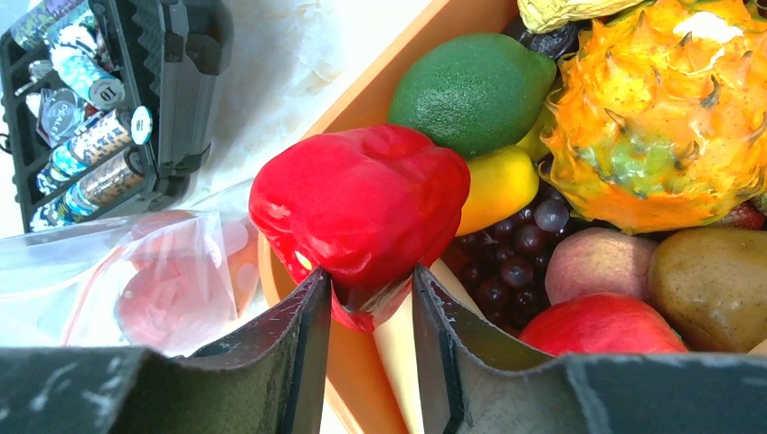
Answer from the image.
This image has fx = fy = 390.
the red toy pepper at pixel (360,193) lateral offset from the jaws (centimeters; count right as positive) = -0.4
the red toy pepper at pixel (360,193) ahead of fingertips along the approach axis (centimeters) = 1.1
